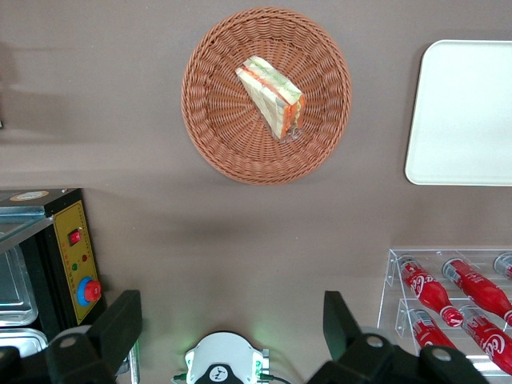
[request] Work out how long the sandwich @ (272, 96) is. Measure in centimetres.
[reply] 15.9 centimetres.
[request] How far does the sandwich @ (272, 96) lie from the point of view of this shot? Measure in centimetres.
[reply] 47.2 centimetres.
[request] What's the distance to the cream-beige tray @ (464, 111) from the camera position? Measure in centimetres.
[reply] 58.5 centimetres.
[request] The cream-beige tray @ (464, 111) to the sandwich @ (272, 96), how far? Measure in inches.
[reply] 15.2 inches.
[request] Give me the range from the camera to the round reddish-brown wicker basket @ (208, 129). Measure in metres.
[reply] 0.581 metres.
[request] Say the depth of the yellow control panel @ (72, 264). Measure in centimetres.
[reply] 58.4 centimetres.
